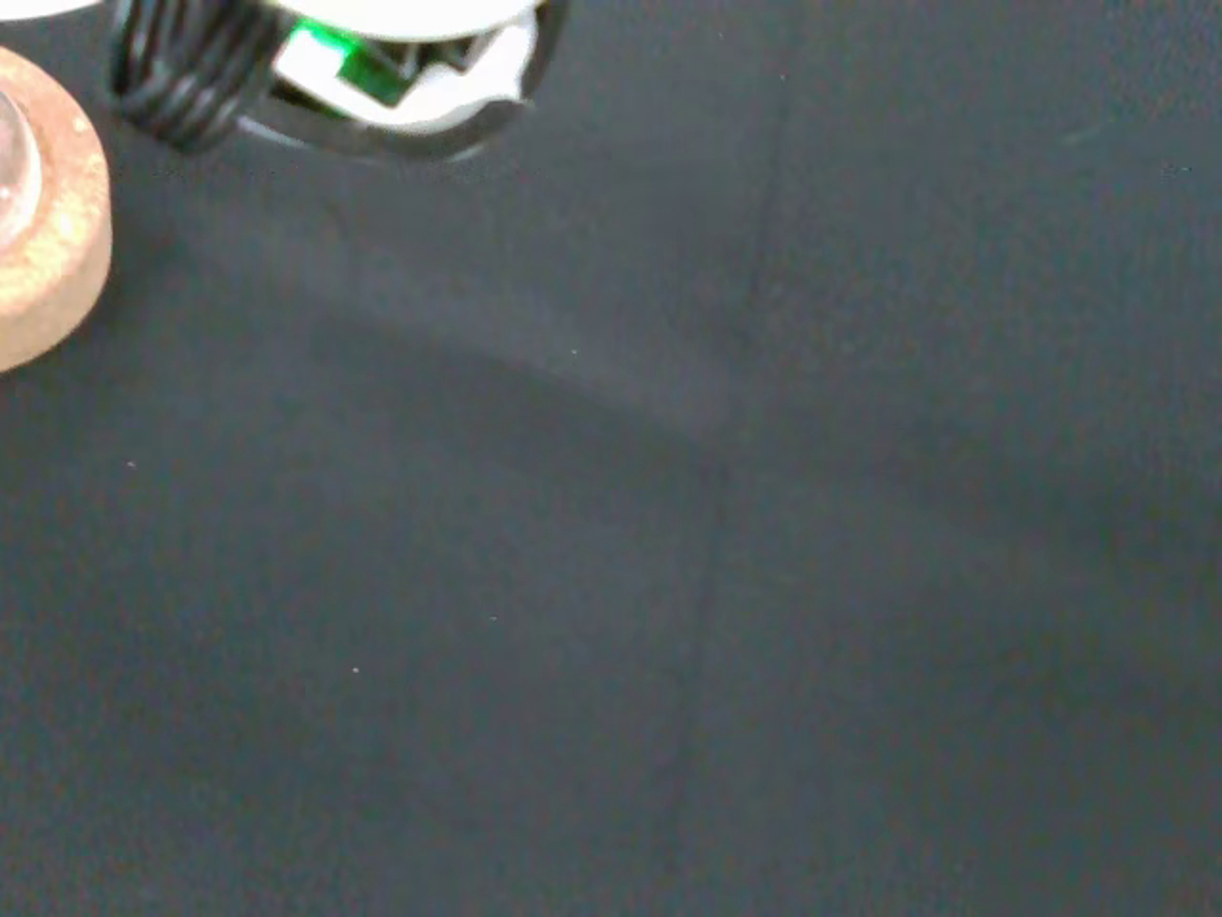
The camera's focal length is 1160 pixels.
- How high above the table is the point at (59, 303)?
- approximately 2.0 cm
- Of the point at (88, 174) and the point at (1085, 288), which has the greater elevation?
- the point at (88, 174)
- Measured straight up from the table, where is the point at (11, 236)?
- approximately 3.7 cm
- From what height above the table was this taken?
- approximately 29.7 cm
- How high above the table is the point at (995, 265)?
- approximately 0.0 cm
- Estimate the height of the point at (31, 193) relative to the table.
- approximately 3.8 cm
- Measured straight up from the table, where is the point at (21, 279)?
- approximately 3.3 cm
